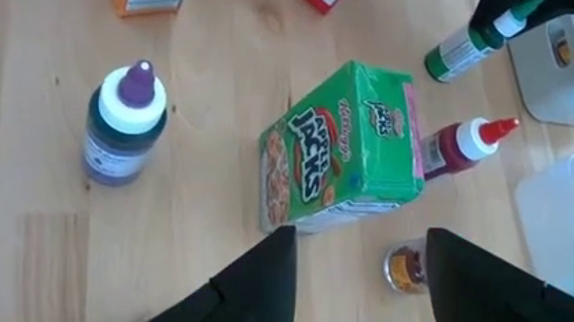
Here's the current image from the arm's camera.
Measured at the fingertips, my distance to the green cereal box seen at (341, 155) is 13 cm.
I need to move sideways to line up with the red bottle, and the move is 8 cm to the right.
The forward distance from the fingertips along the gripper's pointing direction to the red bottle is 20 cm.
